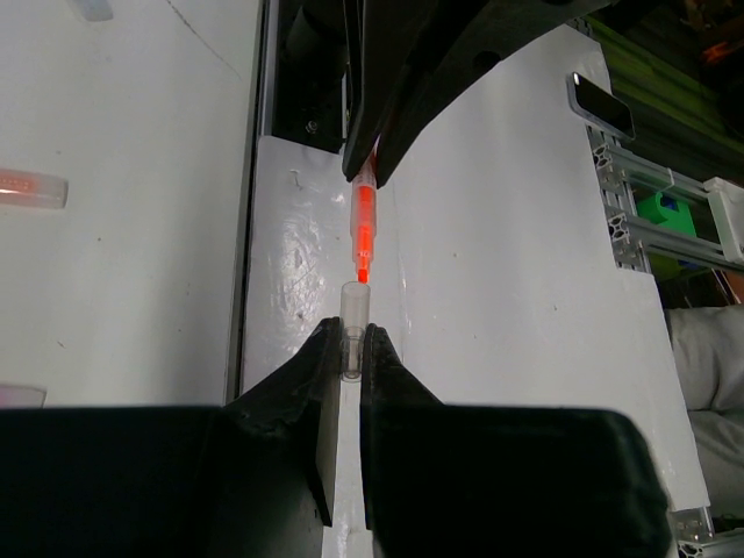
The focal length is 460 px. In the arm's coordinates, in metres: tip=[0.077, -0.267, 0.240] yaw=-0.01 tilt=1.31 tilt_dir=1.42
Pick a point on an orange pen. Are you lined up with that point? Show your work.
Orange pen: at (365, 183)
Going straight down, the gripper lands at: (225, 411)
Gap right in the image ≈ 0.007 m
Gap up in the image ≈ 0.064 m
Image right, in the arm's axes = (cos(yaw), sin(yaw)) = (cos(-0.01), sin(-0.01)) = (1.000, -0.010)
Image up, in the arm's axes = (-sin(yaw), cos(yaw)) = (0.010, 1.000)
Move = gap right × image right + gap up × image up = 0.007 × (1.000, -0.010) + 0.064 × (0.010, 1.000) = (0.008, 0.064) m
Goal = tip + move = (0.077, -0.267) + (0.008, 0.064) = (0.085, -0.203) m
Length of the move = √(0.008² + 0.064²) = 0.064 m
Lined up (within 0.02 m)? 0.064 ≥ 0.02, so no
